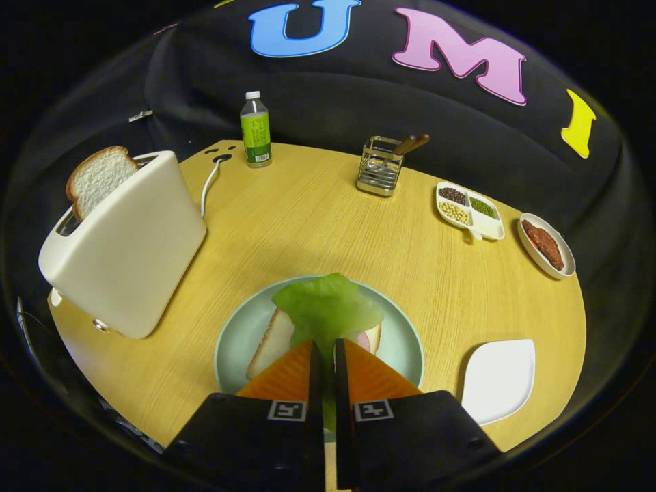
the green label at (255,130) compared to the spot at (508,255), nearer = the spot at (508,255)
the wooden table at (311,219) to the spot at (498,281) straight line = 13 inches
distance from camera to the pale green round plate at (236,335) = 8 inches
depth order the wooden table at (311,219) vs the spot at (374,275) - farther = the wooden table at (311,219)
